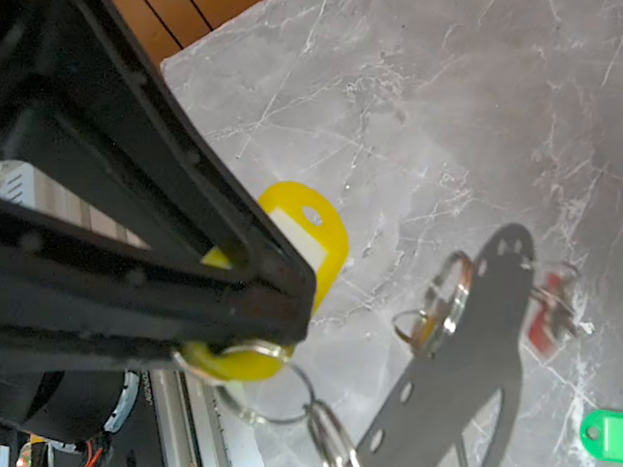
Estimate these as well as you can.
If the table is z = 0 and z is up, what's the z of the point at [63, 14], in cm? 28
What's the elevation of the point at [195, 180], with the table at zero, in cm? 26
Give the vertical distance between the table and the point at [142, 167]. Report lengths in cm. 26
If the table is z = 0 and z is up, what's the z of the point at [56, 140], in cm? 26
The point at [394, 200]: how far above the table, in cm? 0
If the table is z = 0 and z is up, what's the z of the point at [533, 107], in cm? 0
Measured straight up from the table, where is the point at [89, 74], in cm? 27
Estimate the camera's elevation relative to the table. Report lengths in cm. 33
